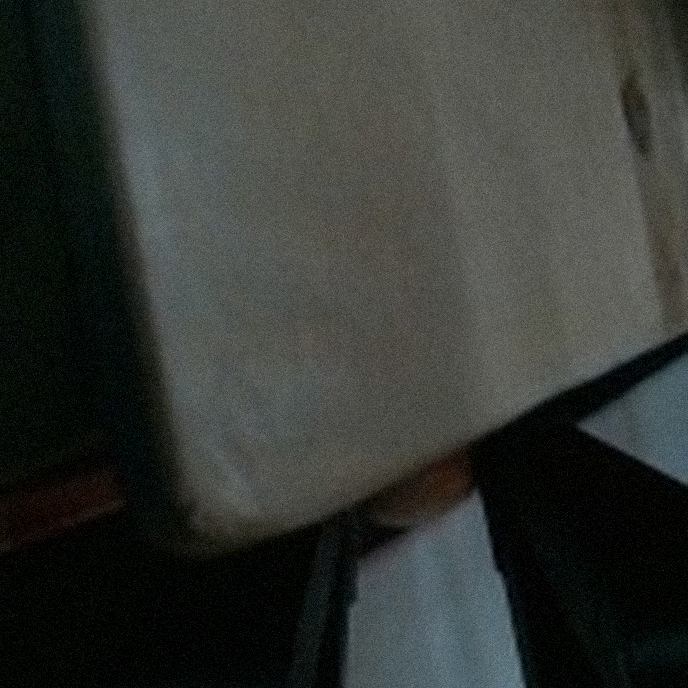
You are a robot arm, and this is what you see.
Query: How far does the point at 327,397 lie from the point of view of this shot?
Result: 73 millimetres.
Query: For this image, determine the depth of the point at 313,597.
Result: 96 millimetres.
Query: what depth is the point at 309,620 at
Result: 91 millimetres.
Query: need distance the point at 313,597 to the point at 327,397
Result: 31 millimetres.
